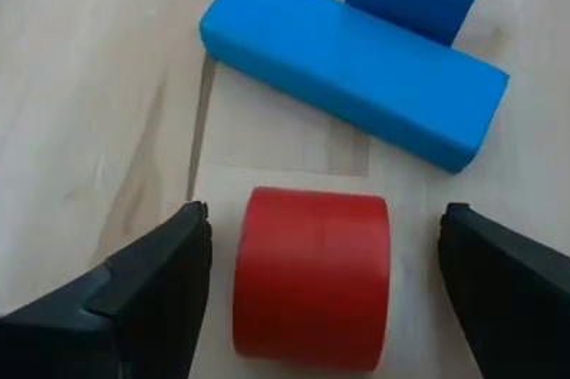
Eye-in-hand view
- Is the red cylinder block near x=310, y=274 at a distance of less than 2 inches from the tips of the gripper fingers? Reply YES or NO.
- YES
